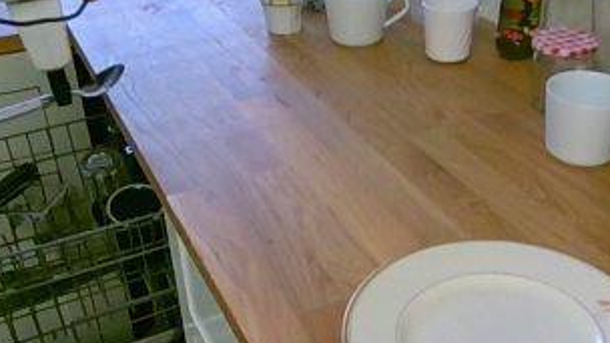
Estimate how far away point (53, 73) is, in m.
0.912
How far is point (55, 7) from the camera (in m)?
0.793
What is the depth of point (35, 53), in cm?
80.4
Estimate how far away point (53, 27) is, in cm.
79.8
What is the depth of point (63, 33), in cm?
80.6
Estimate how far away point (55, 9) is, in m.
0.793
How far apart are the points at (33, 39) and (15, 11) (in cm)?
3.1
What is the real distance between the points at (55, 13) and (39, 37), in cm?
3.0
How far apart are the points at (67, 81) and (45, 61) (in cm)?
11.9
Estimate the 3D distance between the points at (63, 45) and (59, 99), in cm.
15.0
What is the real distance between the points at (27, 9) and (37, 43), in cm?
3.5
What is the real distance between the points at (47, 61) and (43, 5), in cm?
5.9
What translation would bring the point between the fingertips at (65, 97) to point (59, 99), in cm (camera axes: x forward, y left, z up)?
-1.1, 0.3, -0.4
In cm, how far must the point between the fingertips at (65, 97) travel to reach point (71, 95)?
1.4
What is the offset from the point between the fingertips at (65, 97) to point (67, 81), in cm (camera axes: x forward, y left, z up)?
-2.6, -1.3, 1.6
